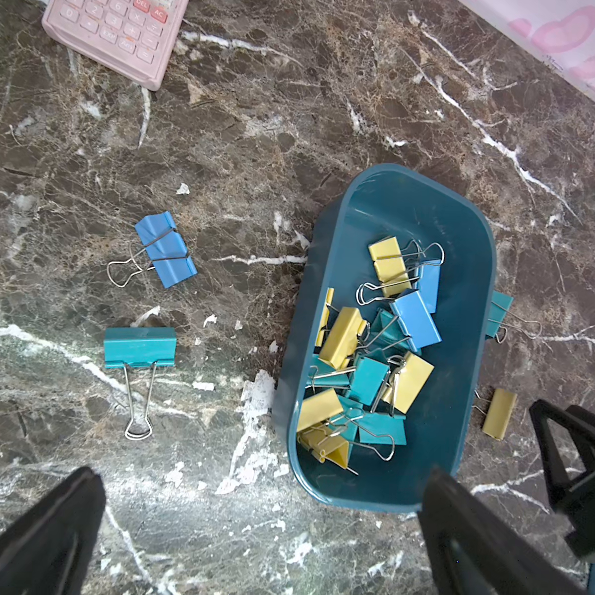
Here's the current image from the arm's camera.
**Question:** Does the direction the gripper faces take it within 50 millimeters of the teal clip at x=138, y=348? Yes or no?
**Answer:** No

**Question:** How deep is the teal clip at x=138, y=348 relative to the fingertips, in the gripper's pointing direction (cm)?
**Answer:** The teal clip at x=138, y=348 is 14.2 centimeters ahead.

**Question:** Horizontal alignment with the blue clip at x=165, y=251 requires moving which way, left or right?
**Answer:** It's left for the blue clip at x=165, y=251.

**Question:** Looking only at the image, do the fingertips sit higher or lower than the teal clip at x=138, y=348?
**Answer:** The fingertips are lower in the image.

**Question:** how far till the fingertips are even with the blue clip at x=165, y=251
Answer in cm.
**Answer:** 17.3 centimeters from the fingertips.

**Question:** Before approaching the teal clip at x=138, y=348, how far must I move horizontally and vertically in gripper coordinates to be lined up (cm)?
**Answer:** Move the gripper 8.9 centimeters left and 5.5 centimeters down.

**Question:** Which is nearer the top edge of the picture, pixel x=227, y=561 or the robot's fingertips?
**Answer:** The robot's fingertips are closer to the top edge than pixel x=227, y=561.

